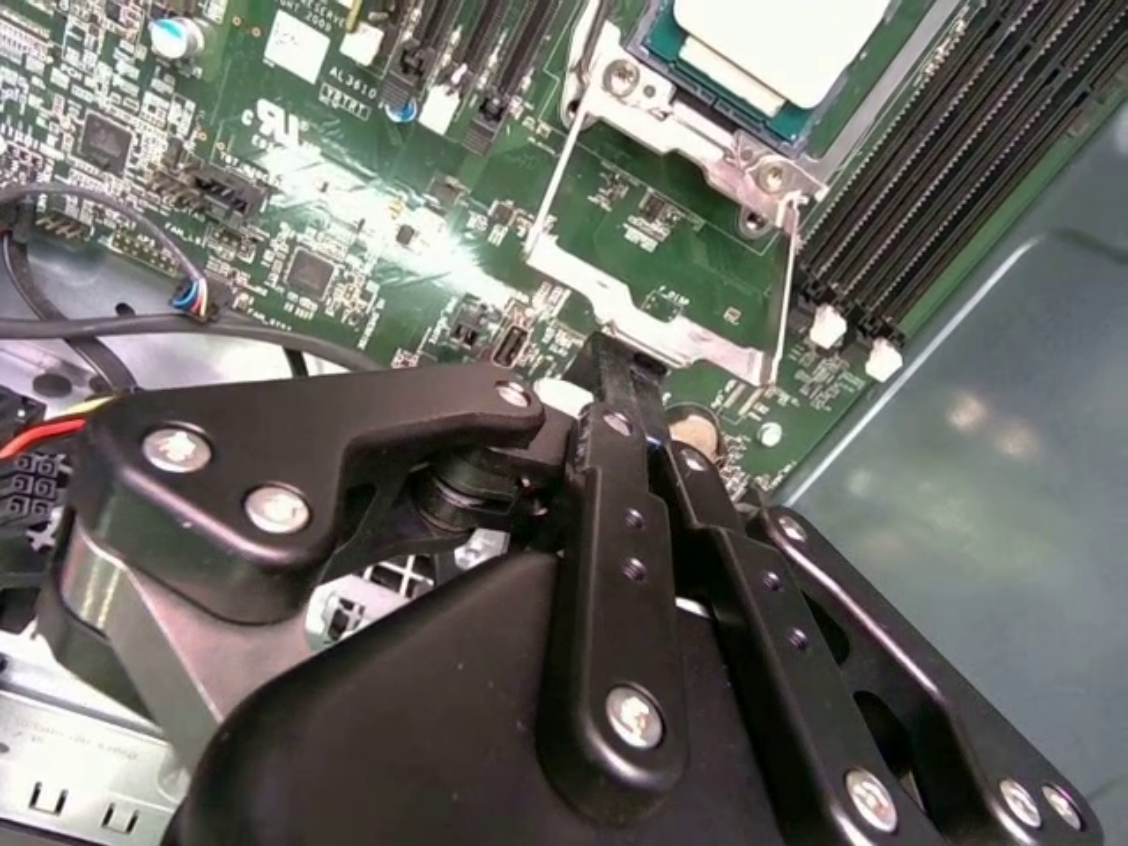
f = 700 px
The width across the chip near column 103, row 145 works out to 1.2 cm.
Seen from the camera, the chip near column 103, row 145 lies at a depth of 17.8 cm.
